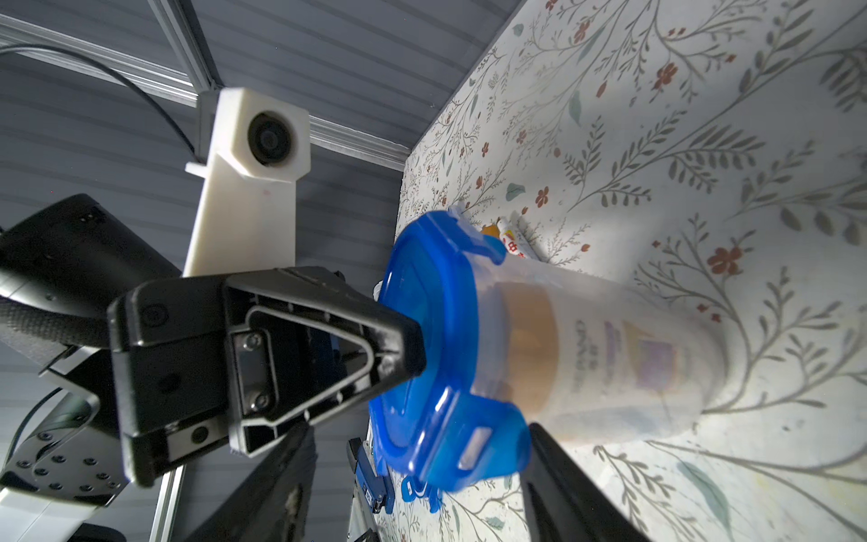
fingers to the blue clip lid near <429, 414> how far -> Looks like 0.014 meters.
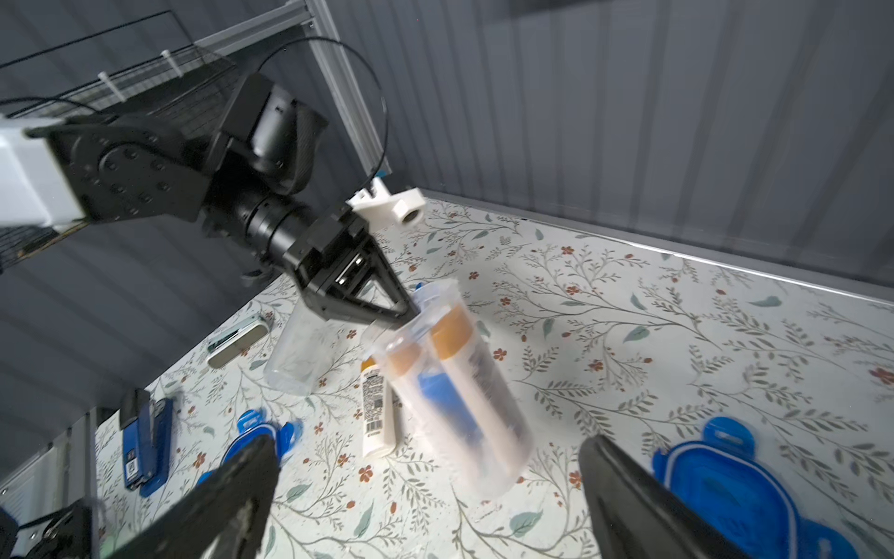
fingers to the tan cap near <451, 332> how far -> Looks like 0.116 meters.
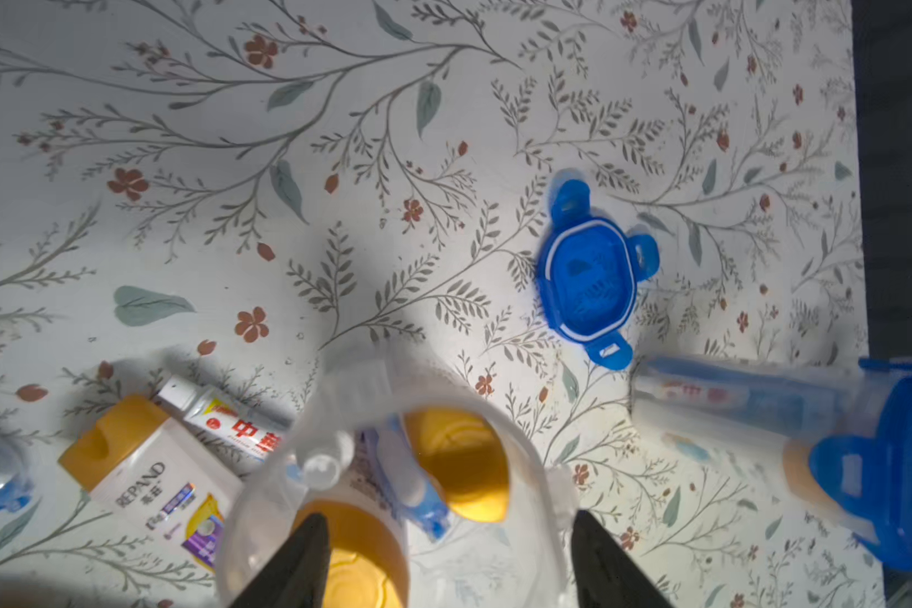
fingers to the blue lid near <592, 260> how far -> Looks like 0.227 meters.
